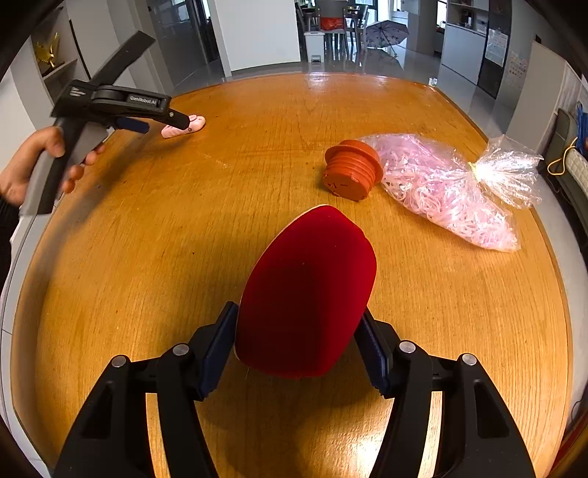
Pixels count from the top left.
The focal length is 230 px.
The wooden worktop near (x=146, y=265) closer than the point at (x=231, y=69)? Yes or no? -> Yes
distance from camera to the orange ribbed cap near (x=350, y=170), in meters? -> 0.14
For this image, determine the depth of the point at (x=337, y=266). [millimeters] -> 84
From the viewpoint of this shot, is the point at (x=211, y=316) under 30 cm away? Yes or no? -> Yes
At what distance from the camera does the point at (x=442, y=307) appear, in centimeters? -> 12
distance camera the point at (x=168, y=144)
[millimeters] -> 257
